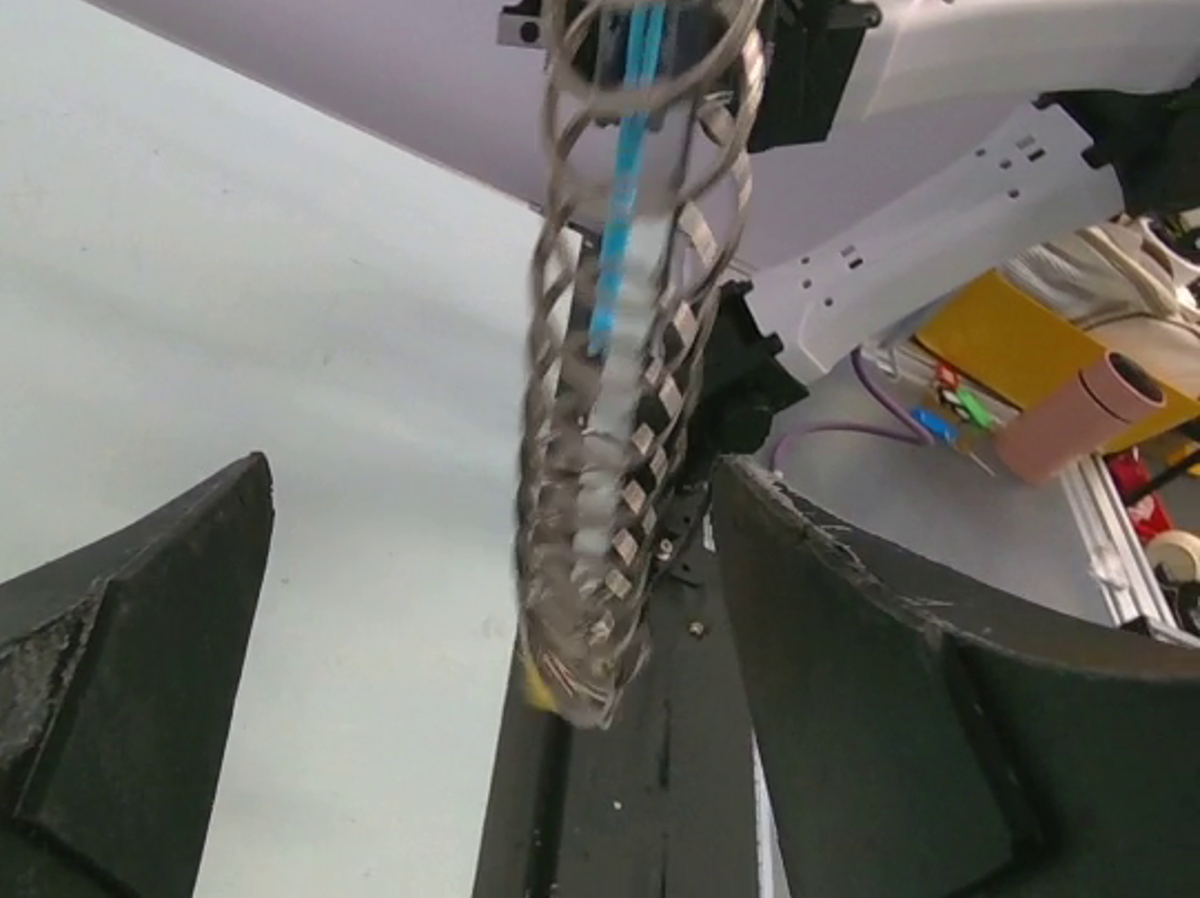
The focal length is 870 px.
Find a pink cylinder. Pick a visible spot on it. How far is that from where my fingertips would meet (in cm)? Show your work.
Where the fingertips would meet: pixel (487, 475), depth ≈ 14.9 cm
Pink cylinder: pixel (1114, 393), depth ≈ 76.4 cm
Forward = object depth − fingertip depth = 76.4 − 14.9 = 61.5 cm
Right of the fingertips ≈ 55.1 cm
Down from the fingertips ≈ 0.1 cm
Total distance = √(forward² + right² + down²) = √(61.5² + 55.1² + 0.1²) = 82.6 cm
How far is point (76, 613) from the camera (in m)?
0.083
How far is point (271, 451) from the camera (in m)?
0.513
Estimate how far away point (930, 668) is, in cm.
7.4
